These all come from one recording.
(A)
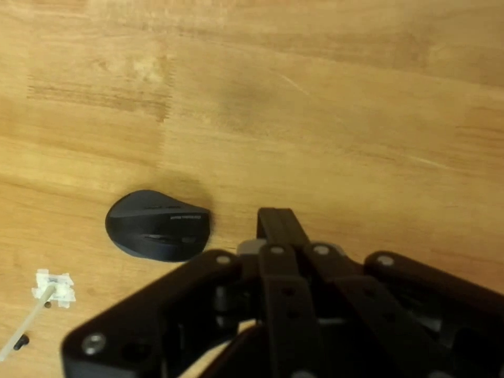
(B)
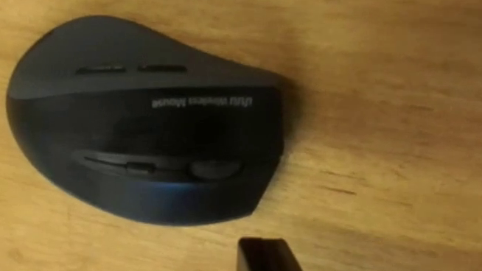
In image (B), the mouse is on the left.
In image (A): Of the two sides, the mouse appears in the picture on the left.
